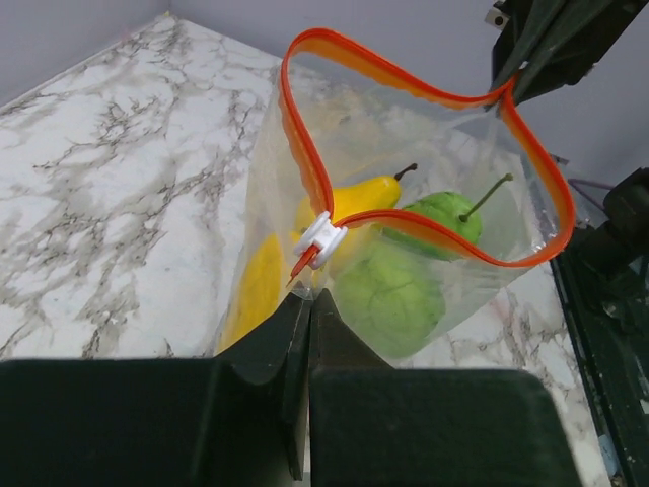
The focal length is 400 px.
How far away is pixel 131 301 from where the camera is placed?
1.107ft

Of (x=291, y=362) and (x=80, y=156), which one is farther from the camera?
(x=80, y=156)

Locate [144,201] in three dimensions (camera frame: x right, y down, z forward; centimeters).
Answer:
(-19.1, -4.9, 41.4)

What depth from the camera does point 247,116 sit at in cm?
57.8

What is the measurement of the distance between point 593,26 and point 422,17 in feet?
1.71

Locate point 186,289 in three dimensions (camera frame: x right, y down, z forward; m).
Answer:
(-0.129, 0.038, 0.361)

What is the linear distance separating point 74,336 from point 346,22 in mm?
660

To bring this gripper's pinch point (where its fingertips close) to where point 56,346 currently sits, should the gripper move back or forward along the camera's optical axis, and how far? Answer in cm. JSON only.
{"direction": "forward", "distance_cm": 14.7}

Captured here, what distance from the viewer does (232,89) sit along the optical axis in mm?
612

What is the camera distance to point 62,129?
1.464 ft

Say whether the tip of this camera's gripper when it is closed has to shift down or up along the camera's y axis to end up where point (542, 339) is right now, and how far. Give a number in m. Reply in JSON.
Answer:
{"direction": "down", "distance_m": 0.088}

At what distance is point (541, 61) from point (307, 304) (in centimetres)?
19.8

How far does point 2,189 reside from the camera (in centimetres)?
37.1

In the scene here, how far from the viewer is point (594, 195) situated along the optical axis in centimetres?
75.6

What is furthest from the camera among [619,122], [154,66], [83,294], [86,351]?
[619,122]

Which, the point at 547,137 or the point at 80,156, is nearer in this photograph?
the point at 80,156

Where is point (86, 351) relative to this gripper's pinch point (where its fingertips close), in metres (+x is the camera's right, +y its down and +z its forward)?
(-0.177, 0.060, 0.151)

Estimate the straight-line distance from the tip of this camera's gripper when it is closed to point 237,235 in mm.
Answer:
289

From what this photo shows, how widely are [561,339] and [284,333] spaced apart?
48.2 centimetres

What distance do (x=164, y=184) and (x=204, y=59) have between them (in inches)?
12.62

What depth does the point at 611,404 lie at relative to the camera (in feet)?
1.39

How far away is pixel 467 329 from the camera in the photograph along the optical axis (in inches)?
17.15

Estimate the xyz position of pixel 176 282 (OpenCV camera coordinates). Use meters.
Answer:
(-0.138, 0.031, 0.363)

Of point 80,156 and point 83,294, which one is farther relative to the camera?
point 80,156

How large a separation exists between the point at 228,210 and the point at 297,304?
0.34 meters

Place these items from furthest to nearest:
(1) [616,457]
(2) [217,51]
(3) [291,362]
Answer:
(2) [217,51] > (1) [616,457] > (3) [291,362]

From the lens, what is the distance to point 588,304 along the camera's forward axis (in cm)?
52.2
